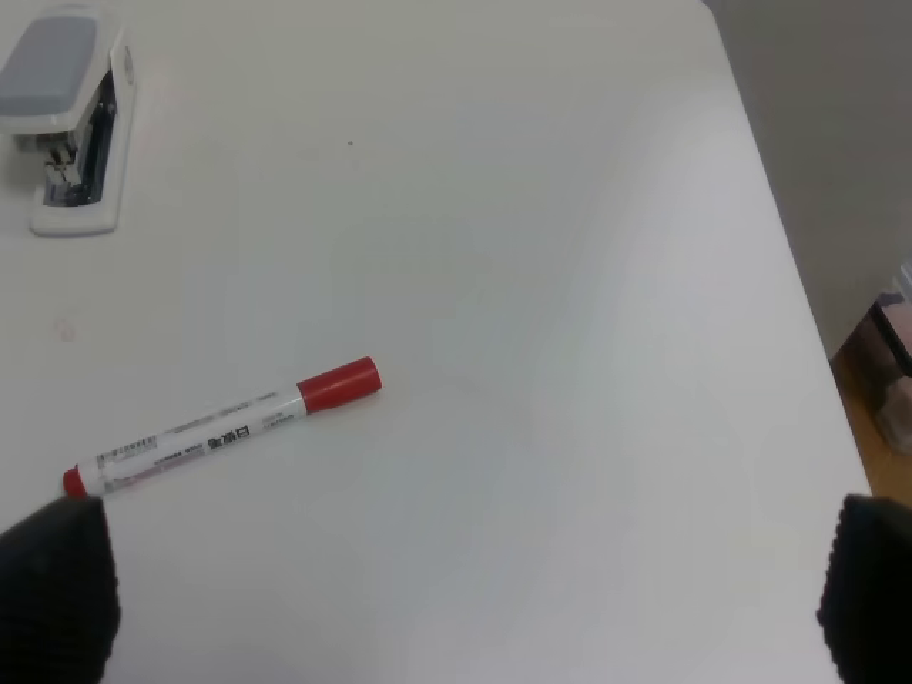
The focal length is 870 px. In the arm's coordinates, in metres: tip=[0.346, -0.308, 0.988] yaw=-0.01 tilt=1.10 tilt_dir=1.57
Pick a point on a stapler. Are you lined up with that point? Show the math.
Stapler: at (67, 79)
Going straight down, the gripper lands: below the picture
Error right in the picture ≈ -0.192 m
Error up in the picture ≈ 0.338 m
Picture right, in the arm's axes = (cos(yaw), sin(yaw)) = (cos(-0.01), sin(-0.01)) = (1.000, -0.010)
Picture up, in the arm's axes = (-sin(yaw), cos(yaw)) = (0.010, 1.000)
Move = error right × picture right + error up × picture up = -0.192 × (1.000, -0.010) + 0.338 × (0.010, 1.000) = (-0.189, 0.340) m
Goal = tip + move = (0.346, -0.308) + (-0.189, 0.340) = (0.157, 0.032) m
Length of the move = √((-0.189)² + 0.340²) = 0.389 m
Lined up (within 0.02 m)? 0.389 ≥ 0.02, so no
